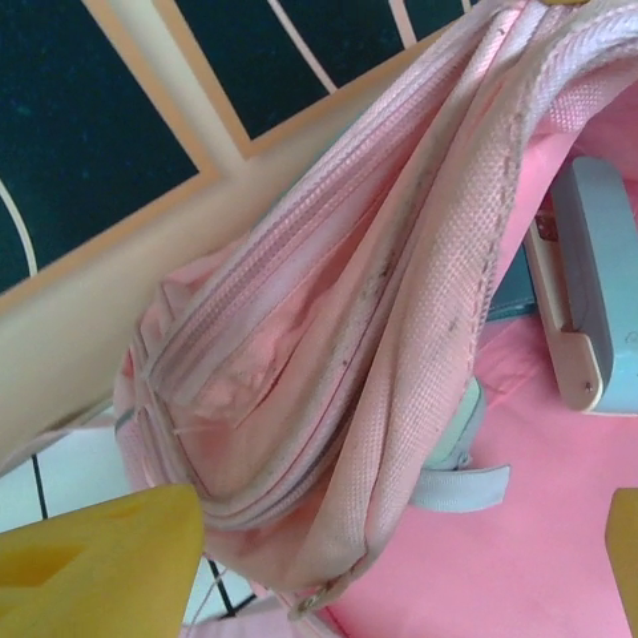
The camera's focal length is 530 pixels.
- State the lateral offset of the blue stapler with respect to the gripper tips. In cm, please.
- Right 10.8 centimetres
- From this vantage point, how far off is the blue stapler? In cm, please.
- Approx. 26.9 centimetres
